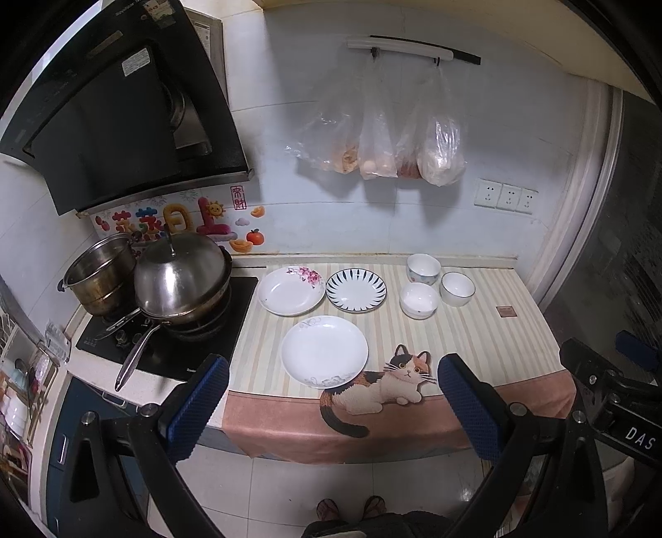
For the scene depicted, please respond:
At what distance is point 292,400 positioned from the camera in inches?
19.94

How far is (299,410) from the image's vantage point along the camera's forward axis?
0.489 meters

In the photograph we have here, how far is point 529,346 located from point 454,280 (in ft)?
1.073

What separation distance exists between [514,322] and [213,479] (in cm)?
146.8

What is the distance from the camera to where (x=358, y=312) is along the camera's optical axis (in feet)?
2.280

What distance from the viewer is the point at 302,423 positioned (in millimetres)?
467

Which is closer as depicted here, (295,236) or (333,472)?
(295,236)

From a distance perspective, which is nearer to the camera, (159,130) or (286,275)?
(159,130)

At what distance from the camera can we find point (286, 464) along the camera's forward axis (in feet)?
3.180

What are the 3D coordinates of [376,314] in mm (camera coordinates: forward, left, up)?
(692, -123, -97)

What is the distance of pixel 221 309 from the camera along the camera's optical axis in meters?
0.629

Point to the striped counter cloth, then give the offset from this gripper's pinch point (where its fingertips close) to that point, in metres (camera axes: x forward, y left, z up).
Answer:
[464, 344], offset (0.472, -0.355, -0.140)

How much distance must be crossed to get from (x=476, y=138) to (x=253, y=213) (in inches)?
27.66

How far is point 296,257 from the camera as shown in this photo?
2.750 ft

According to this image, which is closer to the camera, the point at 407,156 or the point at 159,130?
the point at 159,130

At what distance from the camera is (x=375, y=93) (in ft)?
1.469

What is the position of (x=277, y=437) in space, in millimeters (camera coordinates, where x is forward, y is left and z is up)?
(450, 115, -332)

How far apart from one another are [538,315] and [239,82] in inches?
45.02
